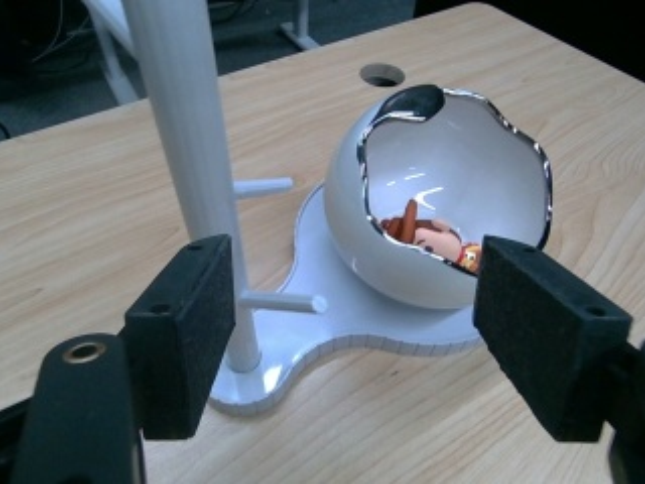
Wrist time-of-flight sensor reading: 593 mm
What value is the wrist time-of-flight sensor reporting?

The wrist time-of-flight sensor is reporting 593 mm.

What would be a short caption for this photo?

Gripper facing a cracked-egg bowl

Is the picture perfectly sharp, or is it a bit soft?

It is a bit soft and grainy, though the main objects are still clear.

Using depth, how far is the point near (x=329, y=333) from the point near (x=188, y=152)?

approx 16.3 centimeters

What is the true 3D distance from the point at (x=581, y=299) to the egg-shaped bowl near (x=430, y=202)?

Looks like 24.2 centimeters.

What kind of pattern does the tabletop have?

Light wood grain

